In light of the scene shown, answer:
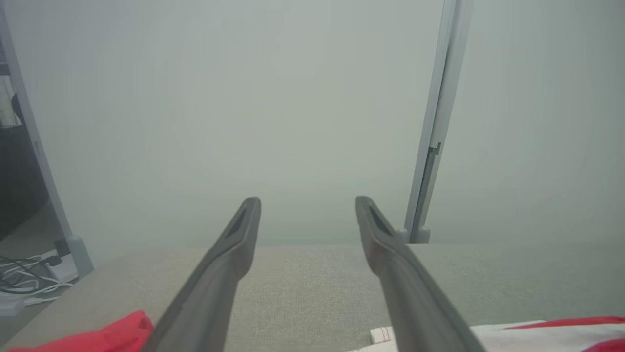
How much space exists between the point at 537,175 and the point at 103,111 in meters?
1.212

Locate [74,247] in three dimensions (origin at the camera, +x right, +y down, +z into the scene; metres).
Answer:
(-0.689, 0.173, 0.660)

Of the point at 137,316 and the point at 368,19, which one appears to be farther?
the point at 368,19

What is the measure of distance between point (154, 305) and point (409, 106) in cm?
66.2

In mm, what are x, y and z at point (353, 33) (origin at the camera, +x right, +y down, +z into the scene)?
(94, -360, 549)

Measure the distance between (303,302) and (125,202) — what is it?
0.611 m

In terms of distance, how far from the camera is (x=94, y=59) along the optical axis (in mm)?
513

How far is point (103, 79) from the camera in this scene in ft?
1.736

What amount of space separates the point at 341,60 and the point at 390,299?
602 mm

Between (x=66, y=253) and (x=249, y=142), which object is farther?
(x=66, y=253)

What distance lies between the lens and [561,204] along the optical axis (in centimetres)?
74.9

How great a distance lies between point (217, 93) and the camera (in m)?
0.568

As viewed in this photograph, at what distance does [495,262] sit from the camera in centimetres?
38.9

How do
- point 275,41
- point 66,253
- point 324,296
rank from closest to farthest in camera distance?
point 324,296
point 275,41
point 66,253

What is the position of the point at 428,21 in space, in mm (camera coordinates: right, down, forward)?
(274, -394, 551)

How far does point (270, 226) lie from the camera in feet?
2.276

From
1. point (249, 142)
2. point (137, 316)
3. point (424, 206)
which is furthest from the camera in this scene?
point (424, 206)

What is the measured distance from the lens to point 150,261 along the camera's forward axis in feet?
1.260

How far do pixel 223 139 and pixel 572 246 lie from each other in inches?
31.53

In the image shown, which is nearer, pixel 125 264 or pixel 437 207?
pixel 125 264

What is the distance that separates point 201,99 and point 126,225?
0.419 metres

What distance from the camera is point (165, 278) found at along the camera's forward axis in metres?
0.337

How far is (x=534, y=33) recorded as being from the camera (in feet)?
1.875
